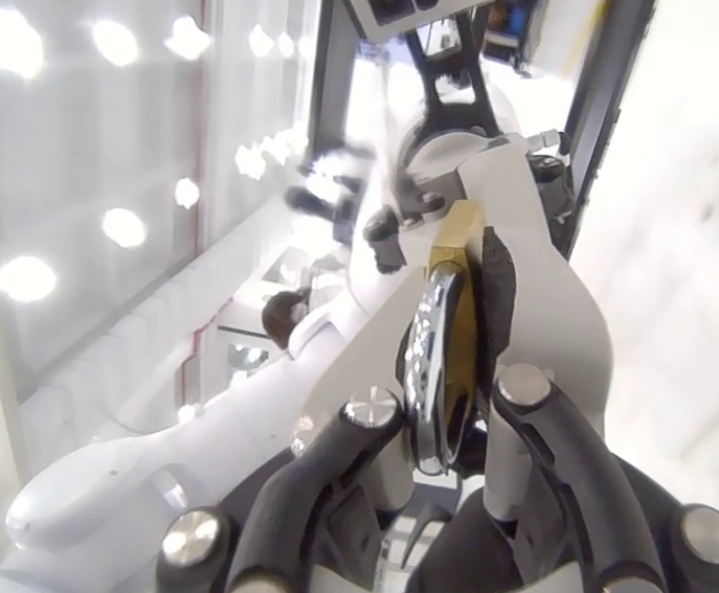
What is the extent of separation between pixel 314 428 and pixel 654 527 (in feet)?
0.19

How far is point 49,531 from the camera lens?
0.40 metres

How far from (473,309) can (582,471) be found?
53mm

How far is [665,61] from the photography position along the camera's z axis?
1.235 ft

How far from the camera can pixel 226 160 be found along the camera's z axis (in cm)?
618.0

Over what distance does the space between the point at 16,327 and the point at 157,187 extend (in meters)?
1.88

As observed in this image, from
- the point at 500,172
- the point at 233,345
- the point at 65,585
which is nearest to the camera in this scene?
the point at 500,172

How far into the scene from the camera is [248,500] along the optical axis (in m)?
0.09

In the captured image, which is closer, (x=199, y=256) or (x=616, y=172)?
(x=616, y=172)

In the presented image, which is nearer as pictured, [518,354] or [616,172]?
[518,354]

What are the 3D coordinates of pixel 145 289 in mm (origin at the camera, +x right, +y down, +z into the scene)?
(-2290, -95, 6008)

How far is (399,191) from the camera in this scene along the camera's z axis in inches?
8.41

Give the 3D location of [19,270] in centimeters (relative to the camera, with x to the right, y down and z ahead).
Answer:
(-273.5, -22.2, 459.4)

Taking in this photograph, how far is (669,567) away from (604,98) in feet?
4.43

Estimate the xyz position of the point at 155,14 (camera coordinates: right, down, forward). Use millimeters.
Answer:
(-1924, -2675, 5022)

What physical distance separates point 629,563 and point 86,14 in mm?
5469

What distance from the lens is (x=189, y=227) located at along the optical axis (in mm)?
6353

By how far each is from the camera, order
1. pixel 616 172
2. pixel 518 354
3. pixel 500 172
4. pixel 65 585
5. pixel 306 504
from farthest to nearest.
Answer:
pixel 616 172, pixel 65 585, pixel 500 172, pixel 518 354, pixel 306 504

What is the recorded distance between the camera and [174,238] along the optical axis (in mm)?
6182

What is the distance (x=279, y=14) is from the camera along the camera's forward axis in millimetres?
5756

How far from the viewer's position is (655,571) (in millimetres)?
59

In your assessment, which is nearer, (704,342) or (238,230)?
(704,342)

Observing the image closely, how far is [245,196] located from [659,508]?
22.250 feet
